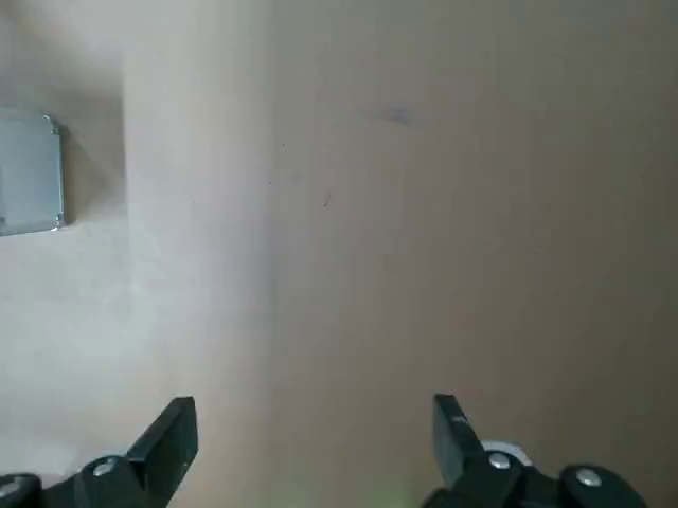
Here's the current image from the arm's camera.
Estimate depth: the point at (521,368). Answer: approximately 60.8cm
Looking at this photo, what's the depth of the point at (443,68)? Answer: approximately 54.4cm
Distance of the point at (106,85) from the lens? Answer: approximately 57.7cm
